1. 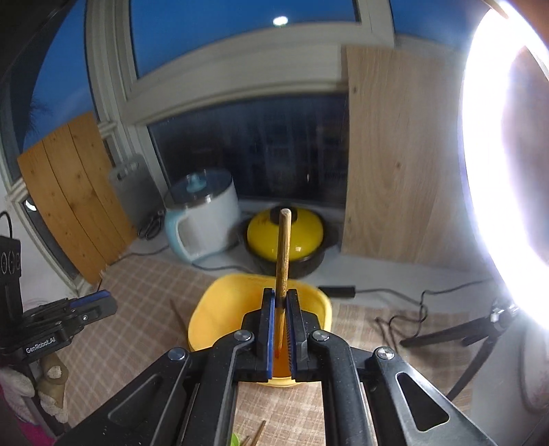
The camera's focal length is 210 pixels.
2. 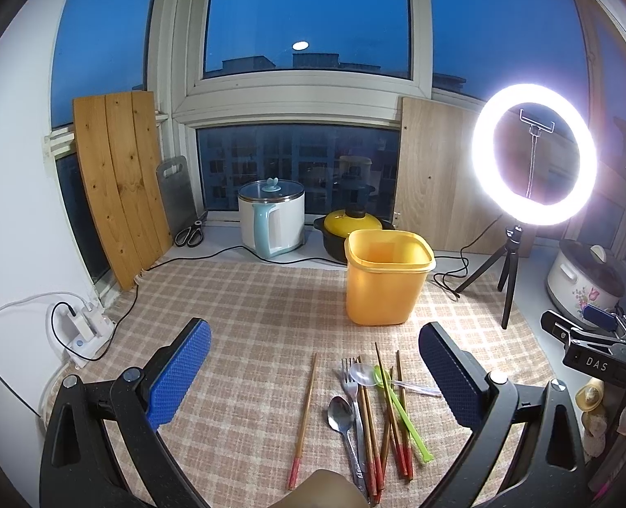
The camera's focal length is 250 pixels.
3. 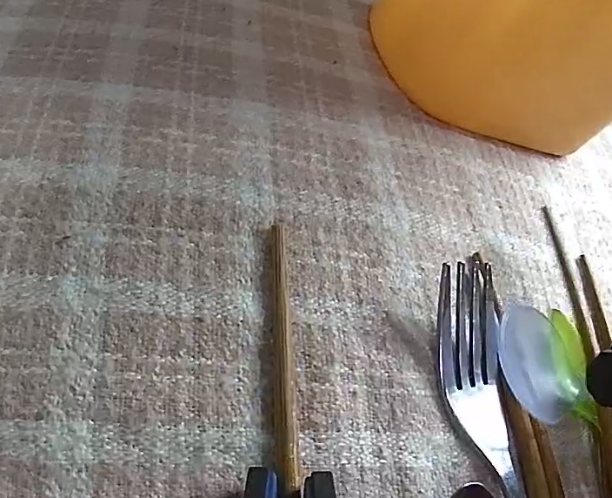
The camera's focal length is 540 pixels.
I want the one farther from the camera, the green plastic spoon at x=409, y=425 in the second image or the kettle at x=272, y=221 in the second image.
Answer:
The kettle.
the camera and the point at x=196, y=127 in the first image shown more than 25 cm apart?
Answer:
Yes.
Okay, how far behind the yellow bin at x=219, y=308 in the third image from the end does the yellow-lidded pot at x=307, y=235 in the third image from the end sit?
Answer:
Roughly 12.5 cm.
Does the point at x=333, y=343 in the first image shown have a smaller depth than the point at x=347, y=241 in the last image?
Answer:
Yes.
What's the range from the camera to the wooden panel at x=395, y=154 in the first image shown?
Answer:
Roughly 29.2 cm.
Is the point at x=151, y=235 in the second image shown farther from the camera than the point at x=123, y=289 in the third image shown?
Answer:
Yes.
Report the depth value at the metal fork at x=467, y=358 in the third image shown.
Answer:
Roughly 16.1 cm.
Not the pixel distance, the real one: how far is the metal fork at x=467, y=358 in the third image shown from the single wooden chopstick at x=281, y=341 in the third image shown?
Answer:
Roughly 6.1 cm.
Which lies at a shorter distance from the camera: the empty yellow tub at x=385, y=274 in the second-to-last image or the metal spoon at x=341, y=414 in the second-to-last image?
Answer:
The metal spoon.
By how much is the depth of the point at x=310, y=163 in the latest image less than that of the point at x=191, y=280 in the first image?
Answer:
25.0 cm.
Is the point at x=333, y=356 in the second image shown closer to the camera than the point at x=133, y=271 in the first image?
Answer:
Yes.
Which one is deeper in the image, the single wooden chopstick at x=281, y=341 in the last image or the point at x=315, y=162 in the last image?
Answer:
The point at x=315, y=162 in the last image.
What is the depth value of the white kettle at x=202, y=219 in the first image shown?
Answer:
Roughly 41.2 cm.
